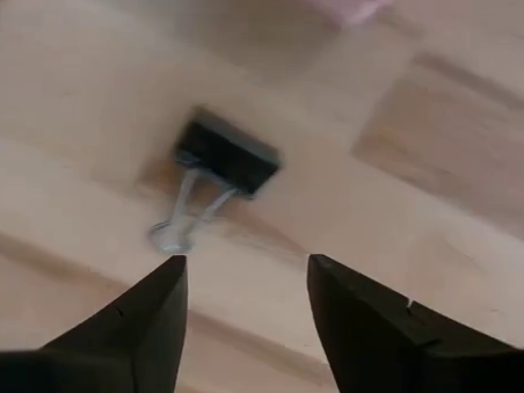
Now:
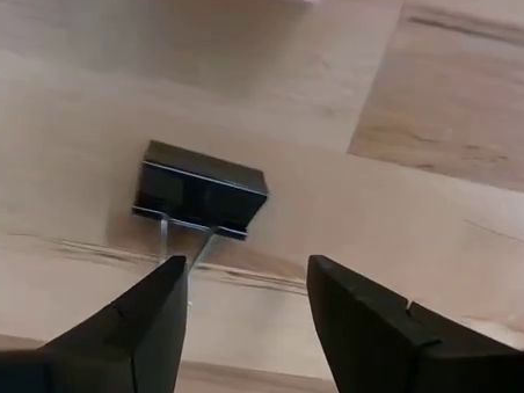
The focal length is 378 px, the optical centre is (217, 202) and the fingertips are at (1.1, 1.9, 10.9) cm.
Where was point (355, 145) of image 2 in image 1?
[356, 147]
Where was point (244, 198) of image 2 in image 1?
[259, 167]
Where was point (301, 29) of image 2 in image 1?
[335, 45]
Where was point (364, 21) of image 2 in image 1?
[384, 52]
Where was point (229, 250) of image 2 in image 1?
[235, 207]
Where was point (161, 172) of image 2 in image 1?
[202, 132]
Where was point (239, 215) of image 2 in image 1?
[251, 180]
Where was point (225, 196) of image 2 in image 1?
[246, 162]
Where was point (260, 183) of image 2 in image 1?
[274, 159]
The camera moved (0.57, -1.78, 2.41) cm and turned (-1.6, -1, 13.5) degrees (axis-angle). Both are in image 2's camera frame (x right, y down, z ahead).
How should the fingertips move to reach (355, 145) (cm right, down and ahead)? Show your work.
In image 1: (356, 147)
Lens distortion: small
Corrected for the turn = (356, 147) rotated by (1.6, 1, -13.5) degrees = (346, 104)
Shift in y = 104 - 145 = -41 px
Pixels from centre = 104 - 202 = -98 px
Depth = (focal length * move down - pixels from centre * move ahead) / shift = (378 * (-1.78) - (-98) * 2.41) / (-41) = (-672.84 - (-236.18)) / (-41) = -436.66 / (-41) = 10.7 cm
Right of the camera = (x - centre x) * depth / focal length = (355 - 217) * 10.7 / 378 = 3.9 cm
Down from the camera = (y - centre y) * depth / focal length = (145 - 202) * 10.7 / 378 = -1.6 cm
From the fingertips = (right, down, depth) - fingertips = (3.9, -1.6, 10.7) - (1.1, 1.9, 10.9) = (2.8, -3.5, -0.2) cm
If I closed now, would that point be between the fingertips? no
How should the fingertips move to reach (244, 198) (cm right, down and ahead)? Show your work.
In image 1: (259, 167)
Lens distortion: small
Corrected for the turn = (259, 167) rotated by (1.6, 1, -13.5) degrees = (255, 147)
Shift in y = 147 - 198 = -51 px
Pixels from centre = 147 - 202 = -55 px
Depth = (focal length * move down - pixels from centre * move ahead) / shift = (378 * (-1.78) - (-55) * 2.41) / (-51) = (-672.84 - (-132.55)) / (-51) = -540.29 / (-51) = 10.6 cm
Right of the camera = (x - centre x) * depth / focal length = (244 - 217) * 10.6 / 378 = 0.8 cm
Down from the camera = (y - centre y) * depth / focal length = (198 - 202) * 10.6 / 378 = -0.1 cm
From the fingertips = (right, down, depth) - fingertips = (0.8, -0.1, 10.6) - (1.1, 1.9, 10.9) = (-0.3, -2.0, -0.3) cm
If I closed now, would that point be between the fingertips? no
